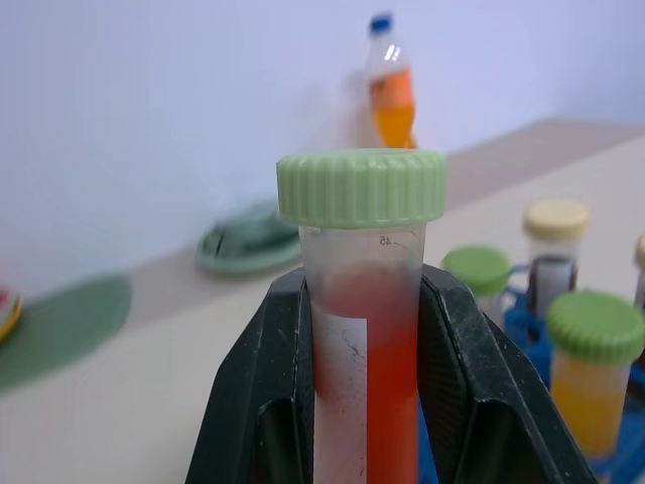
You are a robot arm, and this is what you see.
Input: camera to the red-filled test tube at (x=365, y=334) distance pls
Use a full sentence.
Output: Seen from the camera, the red-filled test tube at (x=365, y=334) lies at a depth of 0.077 m.
Input: camera to point (x=356, y=290) distance pls
Use a full sentence.
Output: Seen from the camera, point (x=356, y=290) lies at a depth of 0.075 m.
Input: camera to the orange bottle at (x=392, y=85) distance pls
Use a full sentence.
Output: Seen from the camera, the orange bottle at (x=392, y=85) lies at a depth of 0.548 m.
Input: camera to point (x=603, y=453) distance pls
Use a full sentence.
Output: Seen from the camera, point (x=603, y=453) lies at a depth of 0.174 m.
Input: camera to point (x=586, y=330) distance pls
Use a full sentence.
Output: Seen from the camera, point (x=586, y=330) lies at a depth of 0.150 m.
